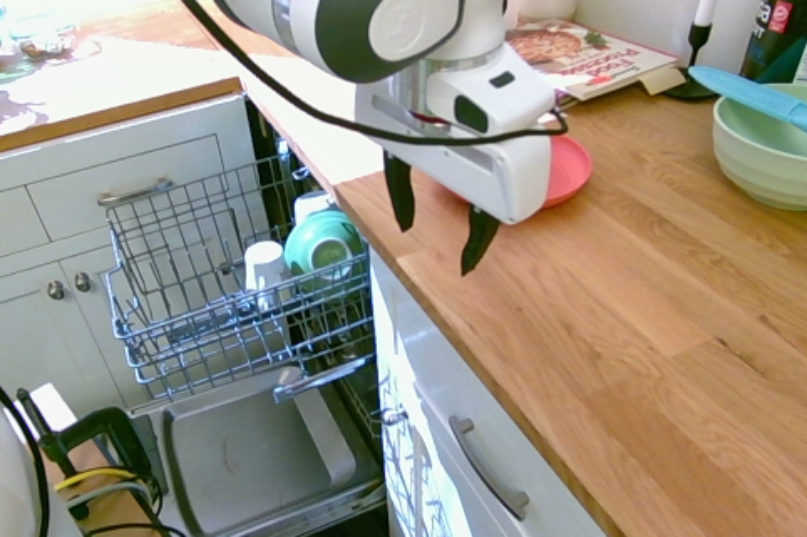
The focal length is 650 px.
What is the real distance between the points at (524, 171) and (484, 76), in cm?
7.6
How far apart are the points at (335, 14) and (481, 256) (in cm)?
30.2
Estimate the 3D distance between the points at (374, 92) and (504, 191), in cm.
15.8
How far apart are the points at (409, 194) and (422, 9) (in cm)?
26.1
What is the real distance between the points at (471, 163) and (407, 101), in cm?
7.1
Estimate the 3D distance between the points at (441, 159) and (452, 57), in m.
0.102
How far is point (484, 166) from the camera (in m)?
0.511
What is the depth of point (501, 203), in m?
0.515
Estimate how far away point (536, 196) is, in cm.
51.0
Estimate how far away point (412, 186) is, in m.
0.637
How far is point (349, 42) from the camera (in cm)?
38.8
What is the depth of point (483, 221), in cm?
55.8
